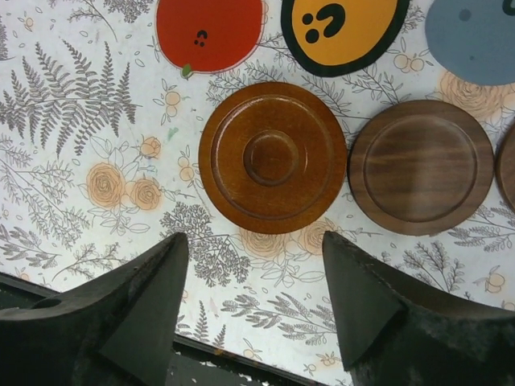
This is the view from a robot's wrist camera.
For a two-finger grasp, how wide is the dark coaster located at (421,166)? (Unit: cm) 8.9cm wide.
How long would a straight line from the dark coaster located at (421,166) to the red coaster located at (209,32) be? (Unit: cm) About 18.0cm apart.
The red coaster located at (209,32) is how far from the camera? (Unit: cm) About 26.0cm.
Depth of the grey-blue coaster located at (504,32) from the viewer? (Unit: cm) 21.1cm.
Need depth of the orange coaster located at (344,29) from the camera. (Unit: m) The depth is 0.234m.
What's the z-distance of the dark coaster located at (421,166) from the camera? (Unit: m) Roughly 0.229m.
